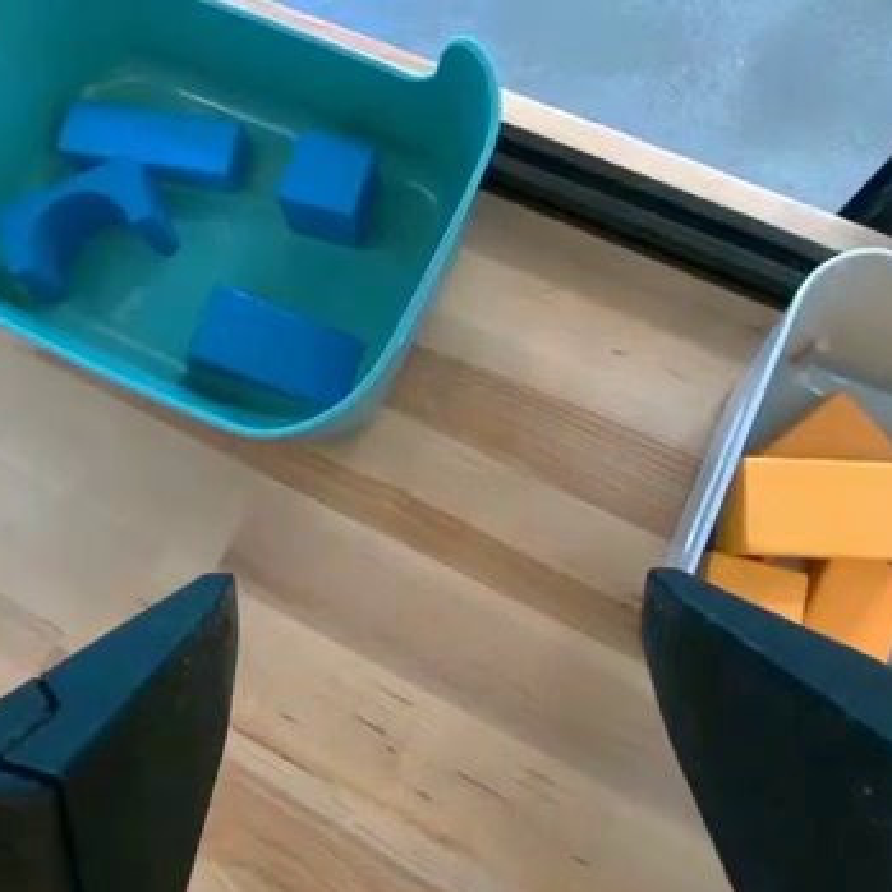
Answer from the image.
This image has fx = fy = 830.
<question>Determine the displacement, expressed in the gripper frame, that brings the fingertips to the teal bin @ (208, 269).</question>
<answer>left: 7.8 cm, up: 1.1 cm, forward: 25.1 cm</answer>
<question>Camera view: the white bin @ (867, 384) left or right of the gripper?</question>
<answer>right</answer>
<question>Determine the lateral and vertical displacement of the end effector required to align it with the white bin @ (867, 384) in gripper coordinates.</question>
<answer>right: 17.1 cm, down: 2.3 cm</answer>
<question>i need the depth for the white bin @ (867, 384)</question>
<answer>30.1 cm</answer>
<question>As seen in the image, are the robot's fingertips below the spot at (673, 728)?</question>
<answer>no</answer>
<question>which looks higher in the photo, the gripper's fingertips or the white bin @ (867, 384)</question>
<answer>the white bin @ (867, 384)</answer>
